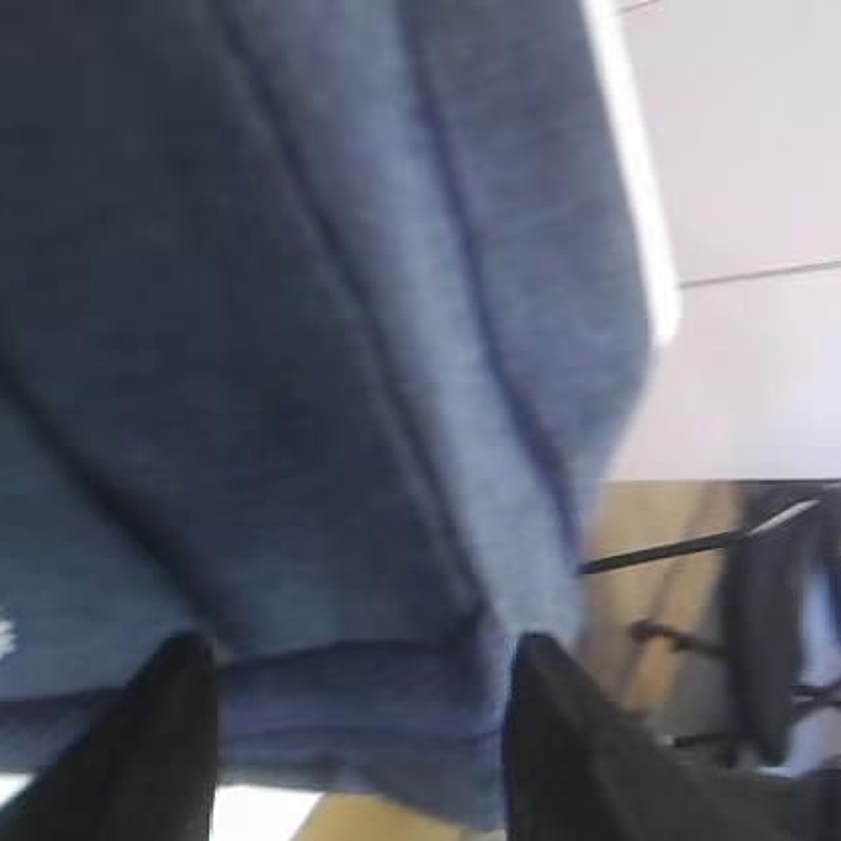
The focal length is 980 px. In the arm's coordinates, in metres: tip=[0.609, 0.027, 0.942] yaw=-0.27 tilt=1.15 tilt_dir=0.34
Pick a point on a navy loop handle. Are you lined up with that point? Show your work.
Navy loop handle: pixel (345, 698)
Where the gripper would land if lowered vertically: (264, 728)
Offset right in the image ≈ 0.005 m
Offset up in the image ≈ 0.004 m
Image right, in the arm's axes = (cos(yaw), sin(yaw)) = (cos(-0.27), sin(-0.27)) = (0.964, -0.267)
Image up, in the arm's axes = (-sin(yaw), cos(yaw)) = (0.267, 0.964)
Move = offset right * image right + offset up * image up = 0.005 * (0.964, -0.267) + 0.004 * (0.267, 0.964) = (0.006, 0.003) m
Target = tip + move = (0.609, 0.027) + (0.006, 0.003) = (0.615, 0.030) m
Distance to move = sqrt(0.006^2 + 0.003^2) = 0.007 m
Lined up (within 0.02 m)? 0.007 < 0.02, so yes
